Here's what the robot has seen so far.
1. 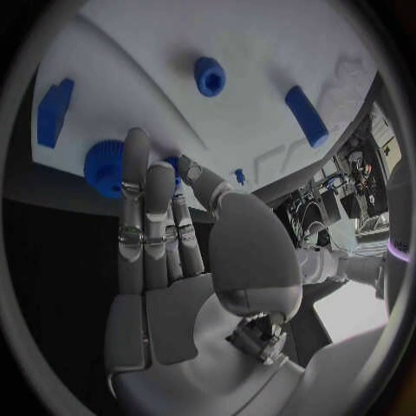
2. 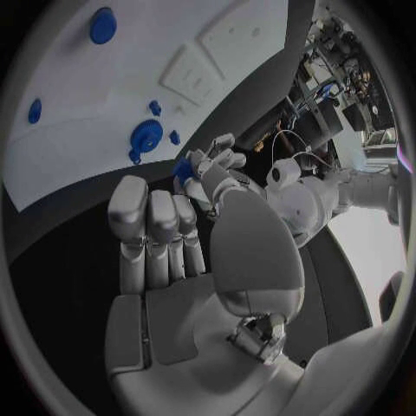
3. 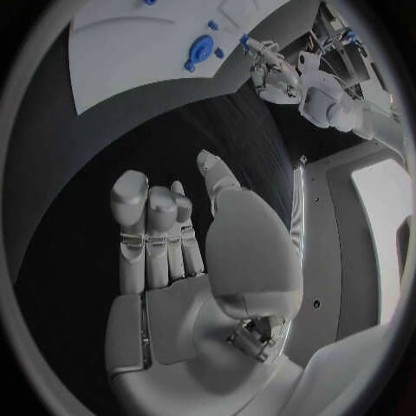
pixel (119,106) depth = 0.163 m
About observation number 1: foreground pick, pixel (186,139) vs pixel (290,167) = pixel (186,139)
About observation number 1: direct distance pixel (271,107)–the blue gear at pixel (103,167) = 0.146 m
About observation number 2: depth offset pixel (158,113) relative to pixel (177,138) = -0.091 m
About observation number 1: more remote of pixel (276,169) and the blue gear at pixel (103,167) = pixel (276,169)
